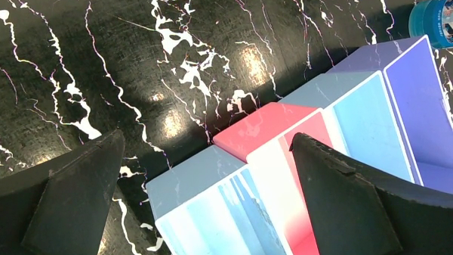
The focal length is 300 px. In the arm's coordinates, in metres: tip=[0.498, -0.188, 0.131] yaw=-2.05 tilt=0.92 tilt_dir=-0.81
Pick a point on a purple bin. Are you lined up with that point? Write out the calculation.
Purple bin: pixel (423, 122)
Spot straight below the gripper: (157, 118)
Offset right in the picture ≈ 0.285 m
Offset up in the picture ≈ -0.006 m
Picture right, in the arm's axes = (cos(yaw), sin(yaw)) = (cos(-2.05), sin(-2.05)) = (-0.461, -0.887)
Picture up, in the arm's axes = (-sin(yaw), cos(yaw)) = (0.887, -0.461)
Move = offset right · picture right + offset up · picture up = 0.285 · (-0.461, -0.887) + (-0.006) · (0.887, -0.461) = (-0.137, -0.250) m
Target = tip + move = (0.498, -0.188) + (-0.137, -0.250) = (0.361, -0.438) m
Length of the move = √((-0.137)² + (-0.250)²) = 0.285 m
Lined up (within 0.02 m)? 0.285 ≥ 0.02, so no
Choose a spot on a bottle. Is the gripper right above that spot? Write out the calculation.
Bottle: pixel (432, 16)
Spot straight below the gripper: (157, 118)
Offset right in the picture ≈ 0.320 m
Offset up in the picture ≈ 0.118 m
Picture right, in the arm's axes = (cos(yaw), sin(yaw)) = (cos(-2.05), sin(-2.05)) = (-0.461, -0.887)
Picture up, in the arm's axes = (-sin(yaw), cos(yaw)) = (0.887, -0.461)
Move = offset right · picture right + offset up · picture up = 0.320 · (-0.461, -0.887) + 0.118 · (0.887, -0.461) = (-0.043, -0.338) m
Target = tip + move = (0.498, -0.188) + (-0.043, -0.338) = (0.455, -0.526) m
Length of the move = √((-0.043)² + (-0.338)²) = 0.341 m
Lined up (within 0.02 m)? 0.341 ≥ 0.02, so no
